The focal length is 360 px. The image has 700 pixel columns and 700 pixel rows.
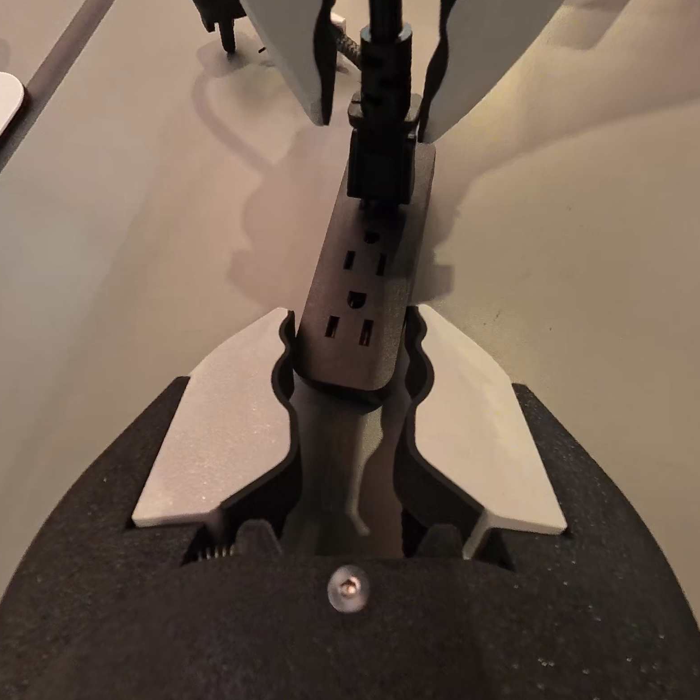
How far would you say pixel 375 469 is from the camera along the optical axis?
0.142 meters

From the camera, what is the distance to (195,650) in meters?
0.045

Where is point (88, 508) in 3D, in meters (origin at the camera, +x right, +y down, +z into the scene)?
(-0.045, 0.027, 0.064)

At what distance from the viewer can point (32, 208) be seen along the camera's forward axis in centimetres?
19.9

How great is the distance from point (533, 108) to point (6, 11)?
1.249ft

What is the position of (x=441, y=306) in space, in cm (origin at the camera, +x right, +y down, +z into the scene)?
(4.1, -2.0, 15.9)

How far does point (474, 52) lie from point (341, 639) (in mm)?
121

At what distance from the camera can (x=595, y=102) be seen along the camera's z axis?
0.182 meters

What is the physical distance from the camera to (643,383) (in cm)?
14.0

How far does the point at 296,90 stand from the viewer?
107mm

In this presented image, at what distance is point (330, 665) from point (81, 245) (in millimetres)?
220

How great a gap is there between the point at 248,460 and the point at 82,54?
317mm

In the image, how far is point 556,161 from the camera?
0.175m

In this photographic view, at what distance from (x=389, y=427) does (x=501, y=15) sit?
5.00 inches

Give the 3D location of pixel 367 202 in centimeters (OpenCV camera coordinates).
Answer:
(0.7, -6.0, 14.4)

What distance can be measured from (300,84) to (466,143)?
114 millimetres

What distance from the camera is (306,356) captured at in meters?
0.134

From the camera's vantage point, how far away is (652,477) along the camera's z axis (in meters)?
0.131
